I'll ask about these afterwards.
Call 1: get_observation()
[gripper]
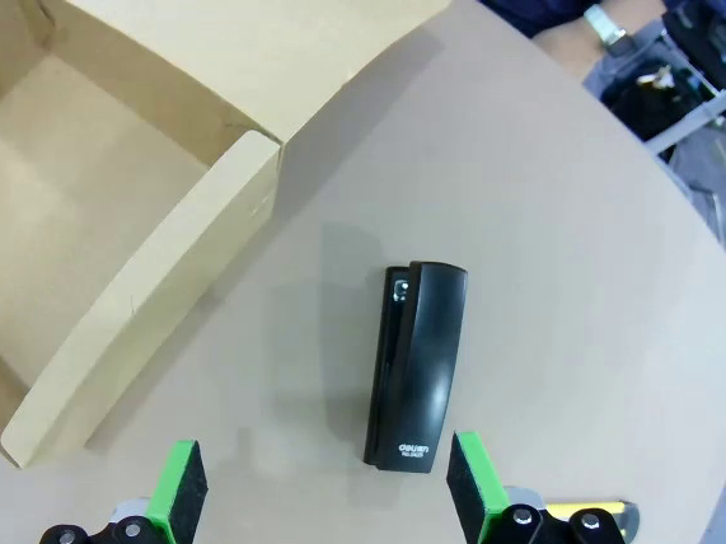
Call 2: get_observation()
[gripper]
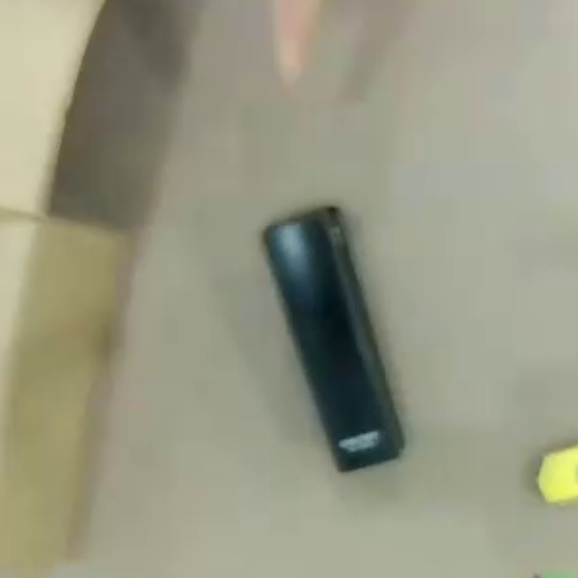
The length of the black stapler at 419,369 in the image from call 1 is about 10.9 centimetres.
